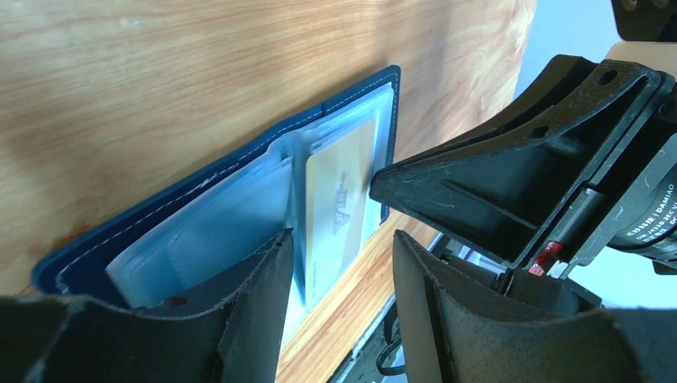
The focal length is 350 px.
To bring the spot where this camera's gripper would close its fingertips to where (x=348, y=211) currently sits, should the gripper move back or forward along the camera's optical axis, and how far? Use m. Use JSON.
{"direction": "forward", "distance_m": 0.026}

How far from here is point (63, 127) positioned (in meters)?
0.075

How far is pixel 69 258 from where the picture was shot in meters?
0.083

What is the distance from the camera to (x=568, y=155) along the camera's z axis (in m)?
0.151

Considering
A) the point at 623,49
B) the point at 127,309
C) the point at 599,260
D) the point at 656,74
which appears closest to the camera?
the point at 127,309

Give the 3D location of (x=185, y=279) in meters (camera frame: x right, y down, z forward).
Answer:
(-0.051, 0.027, 0.111)

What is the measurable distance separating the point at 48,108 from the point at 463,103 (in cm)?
29.2

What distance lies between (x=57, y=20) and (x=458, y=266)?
36.4cm

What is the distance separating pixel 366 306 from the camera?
271 mm

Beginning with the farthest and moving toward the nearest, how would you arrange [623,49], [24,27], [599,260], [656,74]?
[599,260] → [623,49] → [656,74] → [24,27]

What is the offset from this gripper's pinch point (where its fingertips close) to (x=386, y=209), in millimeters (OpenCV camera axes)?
(28, -8, 78)

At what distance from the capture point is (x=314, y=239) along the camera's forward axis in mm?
158

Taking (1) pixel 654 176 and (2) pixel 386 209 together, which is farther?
(2) pixel 386 209

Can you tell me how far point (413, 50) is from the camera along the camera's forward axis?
19.6cm

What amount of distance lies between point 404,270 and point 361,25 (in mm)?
106

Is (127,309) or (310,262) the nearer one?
(127,309)

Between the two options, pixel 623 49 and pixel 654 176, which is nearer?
pixel 654 176

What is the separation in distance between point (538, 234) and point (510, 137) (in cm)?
4.8

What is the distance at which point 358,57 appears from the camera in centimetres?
15.5

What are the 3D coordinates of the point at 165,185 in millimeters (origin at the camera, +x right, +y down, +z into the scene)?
(-52, -3, 100)

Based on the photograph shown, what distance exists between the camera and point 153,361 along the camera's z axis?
45 mm

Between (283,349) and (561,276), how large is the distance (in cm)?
14.7

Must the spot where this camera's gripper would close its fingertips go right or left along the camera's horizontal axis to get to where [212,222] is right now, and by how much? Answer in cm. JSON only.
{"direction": "left", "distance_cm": 4.2}

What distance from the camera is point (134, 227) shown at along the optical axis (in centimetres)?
9.4

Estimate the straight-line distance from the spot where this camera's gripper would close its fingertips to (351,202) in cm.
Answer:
3.0

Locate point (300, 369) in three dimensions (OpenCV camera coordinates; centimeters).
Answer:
(-2.7, 10.8, 21.3)

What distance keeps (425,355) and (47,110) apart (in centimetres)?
10.2
